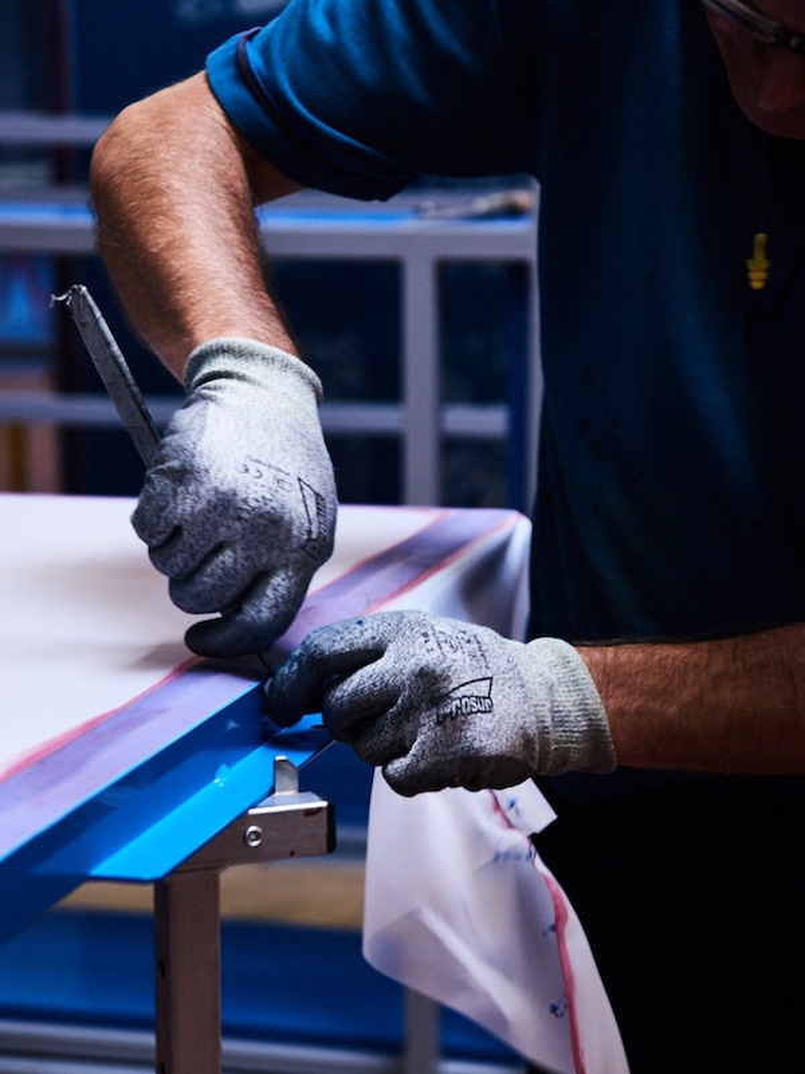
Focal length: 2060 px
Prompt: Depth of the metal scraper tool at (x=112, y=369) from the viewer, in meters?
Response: Approximately 1.310 meters.

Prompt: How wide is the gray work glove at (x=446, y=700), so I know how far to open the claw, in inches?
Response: Approximately 4.0 inches.

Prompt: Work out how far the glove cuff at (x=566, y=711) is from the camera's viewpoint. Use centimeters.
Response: Approximately 129.4 centimeters.

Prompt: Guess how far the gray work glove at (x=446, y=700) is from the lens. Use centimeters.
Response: Approximately 123.2 centimeters.

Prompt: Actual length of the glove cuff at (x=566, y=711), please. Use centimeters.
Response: Approximately 8.8 centimeters.

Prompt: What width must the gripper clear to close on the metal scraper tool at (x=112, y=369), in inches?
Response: Approximately 0.7 inches.

